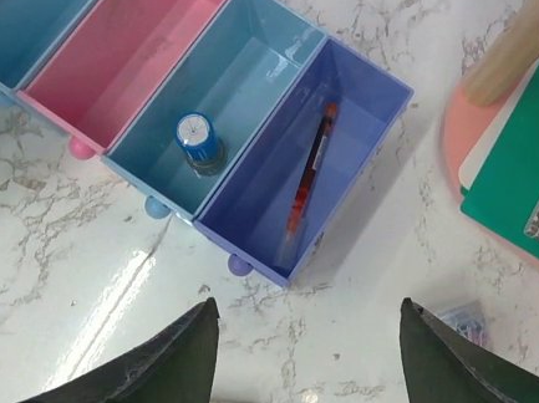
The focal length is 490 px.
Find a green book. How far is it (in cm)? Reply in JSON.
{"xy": [533, 143], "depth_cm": 38.6}
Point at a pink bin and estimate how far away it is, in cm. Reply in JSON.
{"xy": [105, 72], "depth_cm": 39.0}
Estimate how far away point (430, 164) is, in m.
0.414
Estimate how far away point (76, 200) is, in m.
0.394
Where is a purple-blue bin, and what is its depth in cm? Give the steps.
Pixel: (245, 215)
Edges: (230, 266), (376, 67)
Apparent size = sqrt((376 - 230)^2 + (266 - 67)^2) = 247 px
Physical size: about 18.6 cm
Distance from the camera = focal length * physical size / apparent size = 490 * 18.6 / 247 = 36.9 cm
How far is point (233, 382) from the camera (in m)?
0.382
